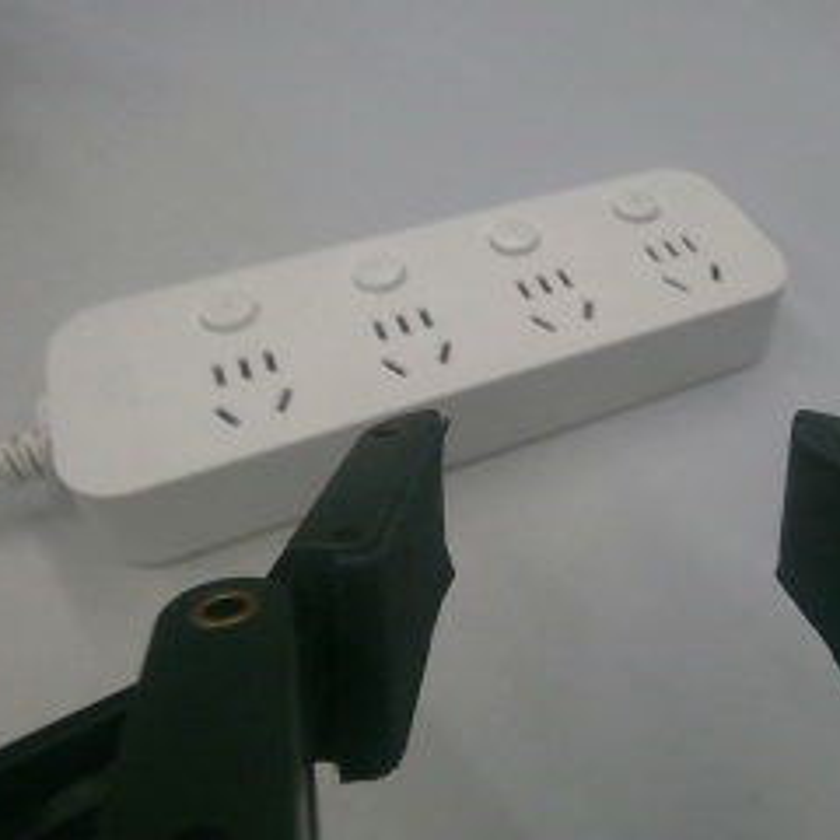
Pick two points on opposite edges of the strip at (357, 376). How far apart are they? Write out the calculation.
Actual size ≈ 20.0 cm
Opposite edges: (54, 452), (784, 269)
Apparent size = √((784 − 54)² + (452 − 269)²) = 753 px
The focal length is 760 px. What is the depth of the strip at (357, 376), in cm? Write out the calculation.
Distance from the camera = focal length × actual size / apparent size = 760 × 20.0 / 753 = 20.2 cm
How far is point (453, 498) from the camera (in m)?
0.209
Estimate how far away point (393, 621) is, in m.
0.075
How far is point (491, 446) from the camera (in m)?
0.216
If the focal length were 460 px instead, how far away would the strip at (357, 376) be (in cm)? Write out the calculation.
Distance from the camera = focal length × actual size / apparent size = 460 × 20.0 / 753 = 12.2 cm
